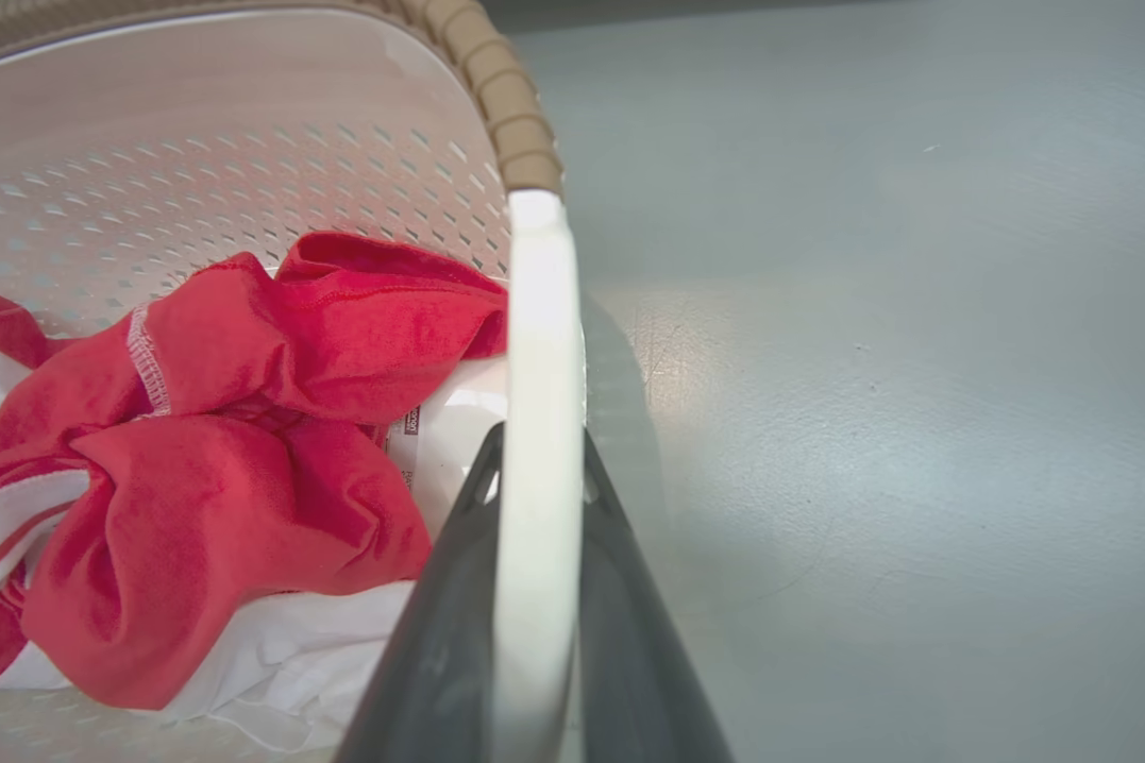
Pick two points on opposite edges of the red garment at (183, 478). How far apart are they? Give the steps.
True span ≈ 14.1 cm
Opposite edges: (140, 708), (224, 262)
Span in pixels = √((224 − 140)² + (708 − 262)²) = 454 px
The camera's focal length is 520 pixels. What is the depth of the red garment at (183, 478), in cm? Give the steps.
Distance = focal length × true span / span in pixels = 520 × 14.1 / 454 = 16.1 cm
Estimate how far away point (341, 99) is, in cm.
14.1
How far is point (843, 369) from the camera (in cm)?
19.7
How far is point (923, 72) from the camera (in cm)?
19.8
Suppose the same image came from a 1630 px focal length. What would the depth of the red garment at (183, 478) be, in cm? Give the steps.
Distance = focal length × true span / span in pixels = 1630 × 14.1 / 454 = 50.6 cm
